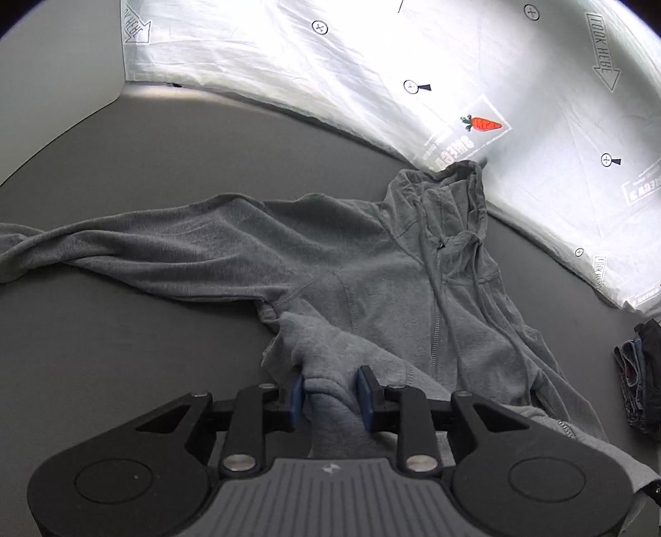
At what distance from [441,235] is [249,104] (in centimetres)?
44.2

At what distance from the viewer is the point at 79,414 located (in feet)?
0.591

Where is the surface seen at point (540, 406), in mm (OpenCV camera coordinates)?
(294, 147, 340)

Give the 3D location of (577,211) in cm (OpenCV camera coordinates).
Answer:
(55.9, -20.2, 51.0)

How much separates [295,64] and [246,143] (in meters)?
0.197

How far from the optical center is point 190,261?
276 mm

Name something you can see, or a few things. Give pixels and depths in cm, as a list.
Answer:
- grey zip-up hoodie (372, 281): 34.0 cm
- white printed sheet (372, 62): 41.5 cm
- dark grey table (124, 372): 21.6 cm

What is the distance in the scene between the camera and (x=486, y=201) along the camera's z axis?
584 millimetres

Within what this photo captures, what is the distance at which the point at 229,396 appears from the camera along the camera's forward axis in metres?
0.240

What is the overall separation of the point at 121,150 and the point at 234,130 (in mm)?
192

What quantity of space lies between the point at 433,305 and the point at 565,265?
572 mm

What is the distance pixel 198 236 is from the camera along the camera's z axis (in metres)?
0.300

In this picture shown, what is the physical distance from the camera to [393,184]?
18.36 inches

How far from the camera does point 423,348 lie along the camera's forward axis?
0.307 metres

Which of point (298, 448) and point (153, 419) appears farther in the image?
point (298, 448)

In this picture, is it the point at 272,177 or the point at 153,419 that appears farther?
the point at 272,177

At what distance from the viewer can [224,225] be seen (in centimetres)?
30.6
